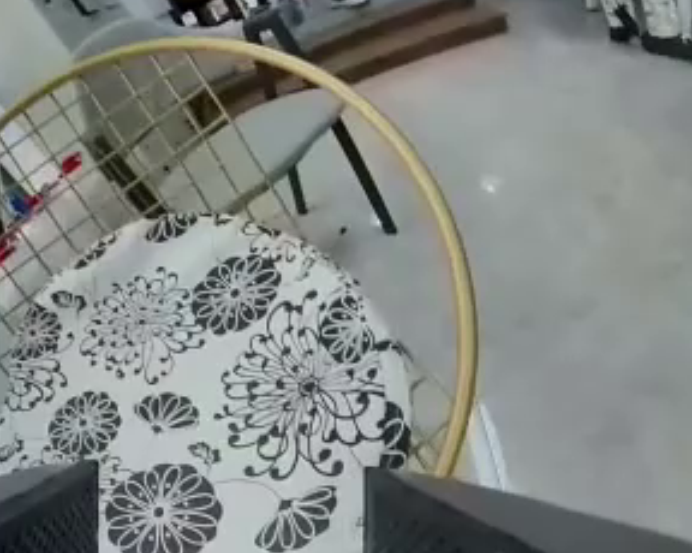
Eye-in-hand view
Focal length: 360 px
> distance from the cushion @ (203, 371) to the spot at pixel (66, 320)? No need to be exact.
7in
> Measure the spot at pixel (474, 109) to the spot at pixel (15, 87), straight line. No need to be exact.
71in
